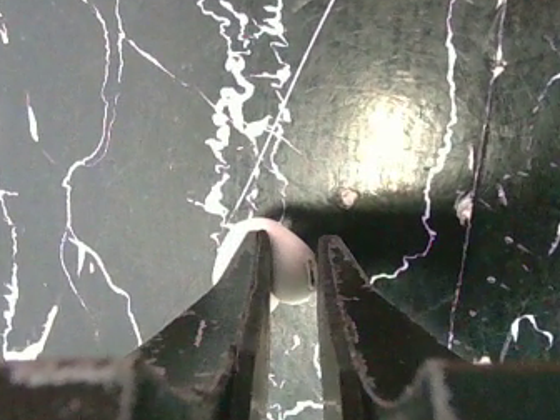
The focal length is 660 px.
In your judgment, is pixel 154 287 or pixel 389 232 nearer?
pixel 389 232

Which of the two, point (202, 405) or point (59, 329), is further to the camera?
point (59, 329)

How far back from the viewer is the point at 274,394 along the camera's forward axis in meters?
0.171

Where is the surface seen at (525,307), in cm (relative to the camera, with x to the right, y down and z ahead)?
(5.1, 2.0, 13.5)

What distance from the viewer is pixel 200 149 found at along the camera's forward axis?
16.7 centimetres

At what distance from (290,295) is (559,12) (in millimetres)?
86

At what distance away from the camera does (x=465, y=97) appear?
13.2 centimetres

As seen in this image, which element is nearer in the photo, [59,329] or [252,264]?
[252,264]

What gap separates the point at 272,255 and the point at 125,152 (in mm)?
57

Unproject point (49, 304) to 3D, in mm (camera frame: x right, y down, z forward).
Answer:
(-71, 29, 206)

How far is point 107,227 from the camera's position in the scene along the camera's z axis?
18.8 centimetres

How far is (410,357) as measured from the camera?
81mm

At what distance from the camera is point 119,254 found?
18.8 centimetres

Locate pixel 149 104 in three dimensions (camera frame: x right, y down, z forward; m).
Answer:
(-0.035, -0.028, 0.173)

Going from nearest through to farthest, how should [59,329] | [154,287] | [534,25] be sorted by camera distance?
[534,25]
[154,287]
[59,329]

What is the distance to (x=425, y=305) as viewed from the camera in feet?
0.479

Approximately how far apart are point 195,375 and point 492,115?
8.5 centimetres

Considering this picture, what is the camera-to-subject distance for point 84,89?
0.183m

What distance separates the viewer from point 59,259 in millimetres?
201

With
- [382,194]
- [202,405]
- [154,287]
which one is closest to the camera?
[202,405]

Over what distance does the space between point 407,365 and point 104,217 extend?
129 mm

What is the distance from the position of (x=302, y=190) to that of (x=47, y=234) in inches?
3.51

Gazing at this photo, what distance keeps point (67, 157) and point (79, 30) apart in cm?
3.7
